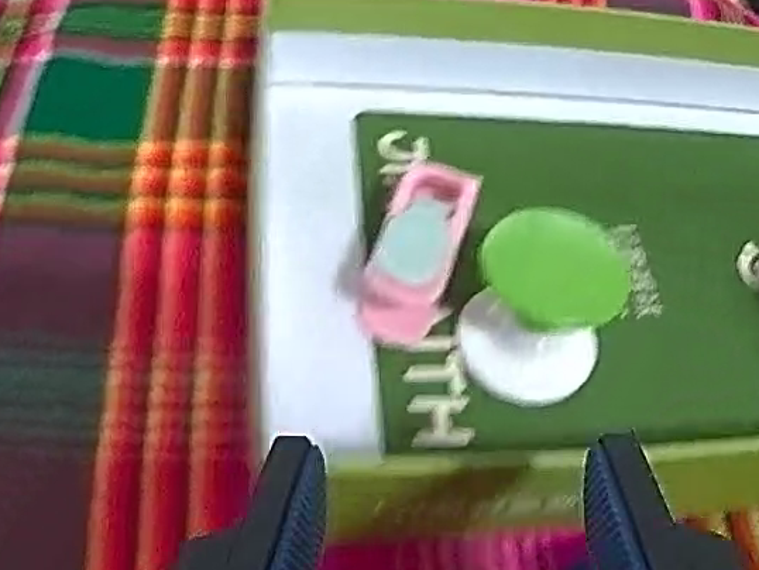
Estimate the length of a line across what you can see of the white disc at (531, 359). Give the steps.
Physical span ≈ 3.3 cm
Edges: (456, 329), (586, 382)
Span in the image = √((586 − 456)² + (382 − 329)²) = 140 px
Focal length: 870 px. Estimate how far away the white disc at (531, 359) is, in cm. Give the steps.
Distance = focal length × physical span ÷ span in the image = 870 × 3.3 ÷ 140 = 20.5 cm
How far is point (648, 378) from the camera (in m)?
0.206
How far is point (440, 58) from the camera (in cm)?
25.6
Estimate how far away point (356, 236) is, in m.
0.220
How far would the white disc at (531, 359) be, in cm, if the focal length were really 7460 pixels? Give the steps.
Distance = focal length × physical span ÷ span in the image = 7460 × 3.3 ÷ 140 = 175.8 cm
